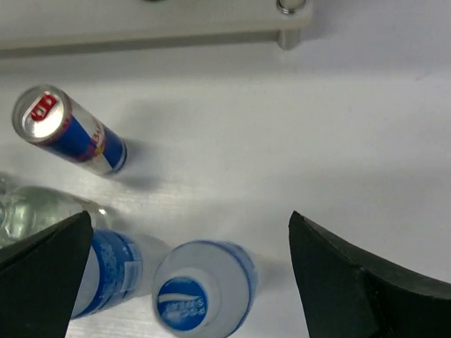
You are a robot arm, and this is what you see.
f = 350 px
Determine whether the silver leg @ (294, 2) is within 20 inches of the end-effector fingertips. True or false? true
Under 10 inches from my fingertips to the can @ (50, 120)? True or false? true
